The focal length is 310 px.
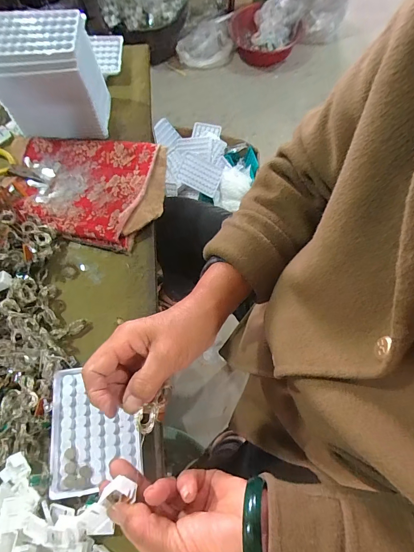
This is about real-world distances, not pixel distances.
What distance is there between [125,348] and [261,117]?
1.481 metres

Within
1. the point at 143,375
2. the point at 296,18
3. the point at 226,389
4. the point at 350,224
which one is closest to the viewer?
the point at 350,224

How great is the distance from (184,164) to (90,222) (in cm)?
61.9

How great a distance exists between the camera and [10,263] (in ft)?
1.271

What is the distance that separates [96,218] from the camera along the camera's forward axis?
0.433 m

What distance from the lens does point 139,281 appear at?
410mm

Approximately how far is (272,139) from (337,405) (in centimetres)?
148.8

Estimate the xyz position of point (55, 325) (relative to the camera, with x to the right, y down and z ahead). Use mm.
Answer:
(-188, 64, 382)

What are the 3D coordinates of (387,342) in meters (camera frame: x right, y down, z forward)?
(0.114, 0.043, 0.192)

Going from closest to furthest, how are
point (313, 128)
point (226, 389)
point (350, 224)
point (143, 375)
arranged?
point (350, 224)
point (143, 375)
point (313, 128)
point (226, 389)

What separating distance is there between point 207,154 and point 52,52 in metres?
0.645

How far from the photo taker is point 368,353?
20.8 centimetres

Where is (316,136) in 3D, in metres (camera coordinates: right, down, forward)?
(0.096, -0.121, 0.288)

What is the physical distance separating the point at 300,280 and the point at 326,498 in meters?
0.167

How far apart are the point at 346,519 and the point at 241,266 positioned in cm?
21.3

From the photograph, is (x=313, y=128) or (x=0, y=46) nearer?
(x=313, y=128)

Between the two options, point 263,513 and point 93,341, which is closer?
point 263,513

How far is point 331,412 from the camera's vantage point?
209 millimetres

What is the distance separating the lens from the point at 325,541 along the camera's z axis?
187 millimetres

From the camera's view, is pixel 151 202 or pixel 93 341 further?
pixel 151 202

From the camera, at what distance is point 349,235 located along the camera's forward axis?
20.4cm

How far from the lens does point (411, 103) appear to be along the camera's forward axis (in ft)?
0.569

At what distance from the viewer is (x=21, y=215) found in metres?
0.423
